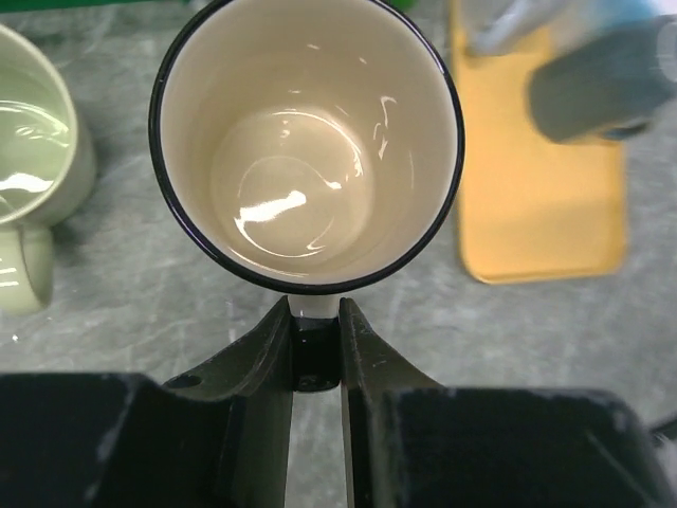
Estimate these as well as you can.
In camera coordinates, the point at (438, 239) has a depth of 36.0 centimeters.
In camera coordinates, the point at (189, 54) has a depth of 11.0 centimeters.
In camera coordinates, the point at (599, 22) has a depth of 37.0 centimeters.
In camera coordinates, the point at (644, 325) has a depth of 47.9 centimeters.
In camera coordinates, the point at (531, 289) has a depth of 40.6 centimeters.
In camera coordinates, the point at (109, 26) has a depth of 25.9 centimeters.
